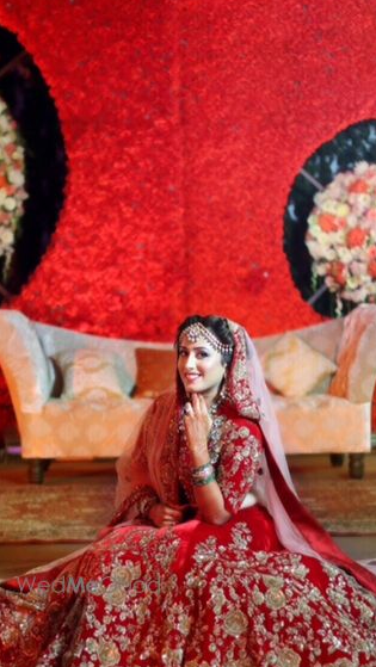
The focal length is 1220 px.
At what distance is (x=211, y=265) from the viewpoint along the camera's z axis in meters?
7.79

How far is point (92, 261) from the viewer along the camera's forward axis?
7734 millimetres

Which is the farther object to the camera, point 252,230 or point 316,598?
point 252,230

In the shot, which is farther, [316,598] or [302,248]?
[302,248]

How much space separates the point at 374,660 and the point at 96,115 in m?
5.35

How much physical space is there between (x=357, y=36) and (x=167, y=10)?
1200mm

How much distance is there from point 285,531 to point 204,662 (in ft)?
1.96

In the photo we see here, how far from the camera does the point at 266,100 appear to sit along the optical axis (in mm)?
7745

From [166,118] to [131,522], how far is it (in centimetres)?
468

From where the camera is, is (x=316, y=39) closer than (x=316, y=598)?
No

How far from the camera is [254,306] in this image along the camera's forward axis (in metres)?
7.84

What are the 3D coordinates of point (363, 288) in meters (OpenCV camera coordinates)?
(1.11, -0.29, 7.78)

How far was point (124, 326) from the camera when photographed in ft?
25.5

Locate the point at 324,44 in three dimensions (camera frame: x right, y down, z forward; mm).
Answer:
(851, -1805, 7740)

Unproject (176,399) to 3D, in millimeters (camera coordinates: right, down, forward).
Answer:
(-33, 182, 3384)

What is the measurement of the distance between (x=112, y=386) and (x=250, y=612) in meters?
4.00

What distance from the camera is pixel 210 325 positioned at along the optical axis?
130 inches

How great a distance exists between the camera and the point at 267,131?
306 inches

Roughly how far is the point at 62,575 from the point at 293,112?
509cm

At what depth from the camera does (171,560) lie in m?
2.99

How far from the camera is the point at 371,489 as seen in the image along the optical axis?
6185mm
